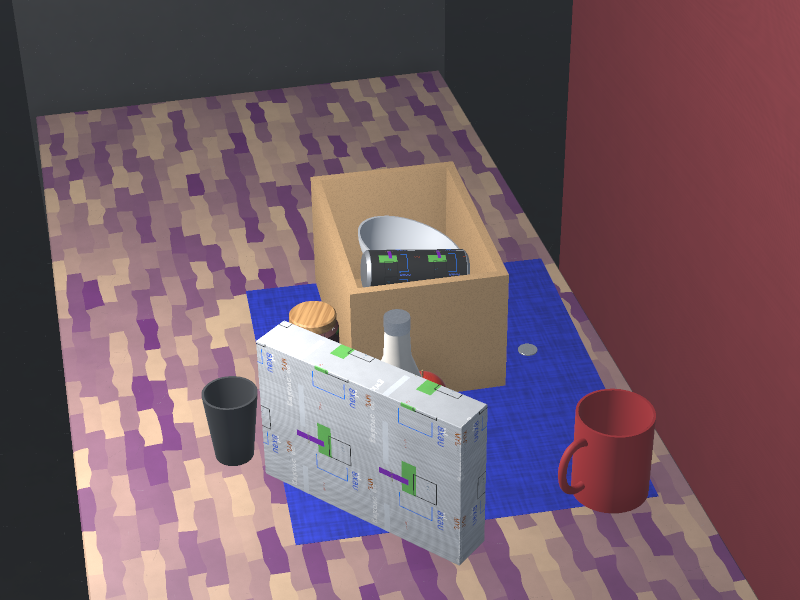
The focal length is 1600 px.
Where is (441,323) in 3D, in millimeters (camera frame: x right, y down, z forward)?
(52, 29, 1995)

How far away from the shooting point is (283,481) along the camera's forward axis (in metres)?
1.91

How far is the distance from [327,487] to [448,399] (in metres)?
0.23

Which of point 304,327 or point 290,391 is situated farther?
point 304,327

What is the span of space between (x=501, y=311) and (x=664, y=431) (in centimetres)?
80.4

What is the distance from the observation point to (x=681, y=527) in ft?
6.03

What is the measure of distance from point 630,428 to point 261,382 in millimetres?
439

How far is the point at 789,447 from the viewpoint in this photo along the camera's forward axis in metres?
2.22

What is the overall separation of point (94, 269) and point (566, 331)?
0.69m

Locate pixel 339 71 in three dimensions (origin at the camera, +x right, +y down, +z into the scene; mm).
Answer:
(-106, -402, 2812)

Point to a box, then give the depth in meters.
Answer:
(374,440), 1.775 meters

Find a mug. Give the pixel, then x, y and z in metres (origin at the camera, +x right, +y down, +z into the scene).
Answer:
(610, 459), at (0.239, 0.181, 1.817)

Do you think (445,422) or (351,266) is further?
(351,266)

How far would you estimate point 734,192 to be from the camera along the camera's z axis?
7.495 feet

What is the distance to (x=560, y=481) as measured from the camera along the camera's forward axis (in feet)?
6.00

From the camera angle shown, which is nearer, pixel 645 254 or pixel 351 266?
pixel 351 266

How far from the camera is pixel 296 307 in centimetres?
203.4

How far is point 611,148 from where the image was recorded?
9.105 ft

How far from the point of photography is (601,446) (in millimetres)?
1811
